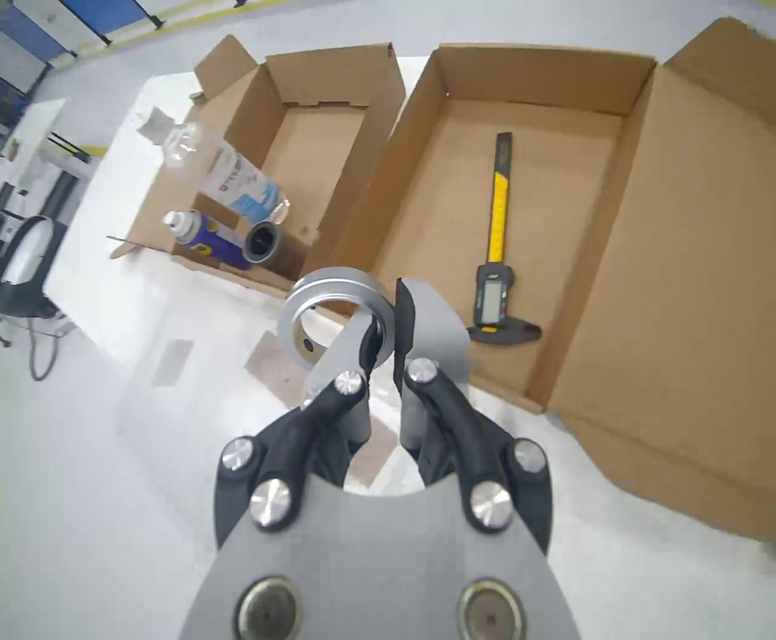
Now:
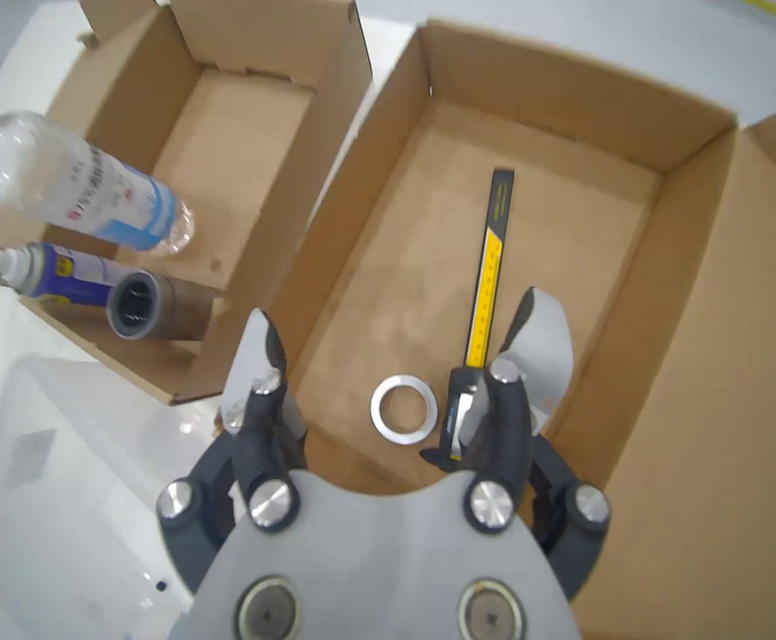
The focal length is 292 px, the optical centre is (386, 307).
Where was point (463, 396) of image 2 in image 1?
[487, 283]
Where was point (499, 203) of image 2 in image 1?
[502, 155]
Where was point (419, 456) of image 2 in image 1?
hidden
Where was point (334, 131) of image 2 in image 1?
[383, 128]
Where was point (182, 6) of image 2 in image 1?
[275, 64]
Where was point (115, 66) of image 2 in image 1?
[232, 108]
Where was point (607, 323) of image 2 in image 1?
[593, 220]
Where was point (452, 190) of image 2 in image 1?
[468, 153]
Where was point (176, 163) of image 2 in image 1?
[273, 170]
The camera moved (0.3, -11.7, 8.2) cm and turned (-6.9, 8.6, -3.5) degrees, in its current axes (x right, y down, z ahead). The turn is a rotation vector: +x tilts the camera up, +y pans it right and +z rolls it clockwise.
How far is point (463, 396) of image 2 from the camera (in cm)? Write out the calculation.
Match in image 1: (487, 283)
Lens distortion: small
Without the rotation = (487, 283) rotated by (6.9, -8.6, 3.5) degrees = (443, 254)
Disparity in y = 254 - 396 = -142 px
Pixels from centre = 254 - 307 = -53 px
Depth = (focal length · move down - pixels from centre · move ahead) / disparity = (292 · (-11.7) - (-53) · 8.2) / (-142) = (-3416.4 - (-434.6)) / (-142) = -2981.8 / (-142) = 21.0 cm
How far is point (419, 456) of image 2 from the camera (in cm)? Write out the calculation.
Match in image 1: hidden, so can't triangulate
Depth ≈ 21.9 cm
